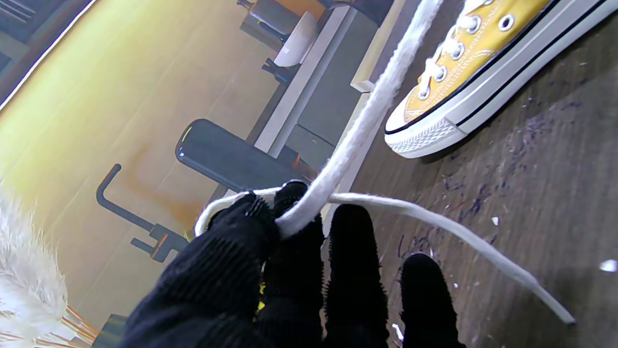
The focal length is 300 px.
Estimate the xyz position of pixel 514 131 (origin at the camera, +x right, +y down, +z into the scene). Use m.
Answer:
(0.117, -0.024, 0.181)

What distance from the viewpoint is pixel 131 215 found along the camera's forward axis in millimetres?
432

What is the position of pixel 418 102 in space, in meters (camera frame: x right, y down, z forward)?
(0.086, -0.056, 0.248)

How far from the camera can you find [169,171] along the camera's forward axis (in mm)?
460

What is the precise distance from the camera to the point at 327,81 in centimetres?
57.0

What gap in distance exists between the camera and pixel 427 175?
0.799ft

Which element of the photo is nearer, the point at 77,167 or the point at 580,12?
the point at 580,12

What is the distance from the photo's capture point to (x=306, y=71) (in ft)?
1.846

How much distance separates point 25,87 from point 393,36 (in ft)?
2.089

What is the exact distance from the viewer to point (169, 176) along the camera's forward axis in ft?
1.503

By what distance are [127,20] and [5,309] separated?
1.534 ft

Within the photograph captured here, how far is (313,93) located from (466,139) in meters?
0.369

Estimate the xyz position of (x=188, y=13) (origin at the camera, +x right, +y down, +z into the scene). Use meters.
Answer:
(-0.212, -0.282, 0.523)

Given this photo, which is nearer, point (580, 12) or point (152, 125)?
point (580, 12)

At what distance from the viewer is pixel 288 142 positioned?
20.40 inches

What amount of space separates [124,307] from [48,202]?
0.190 meters

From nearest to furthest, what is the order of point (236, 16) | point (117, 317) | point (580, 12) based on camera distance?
1. point (580, 12)
2. point (117, 317)
3. point (236, 16)

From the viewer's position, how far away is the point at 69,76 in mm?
454

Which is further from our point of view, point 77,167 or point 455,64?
point 77,167

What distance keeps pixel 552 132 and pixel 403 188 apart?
12.5cm

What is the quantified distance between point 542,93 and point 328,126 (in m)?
0.383

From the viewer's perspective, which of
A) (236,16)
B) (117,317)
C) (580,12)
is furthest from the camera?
(236,16)

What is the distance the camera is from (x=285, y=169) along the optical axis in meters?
0.503
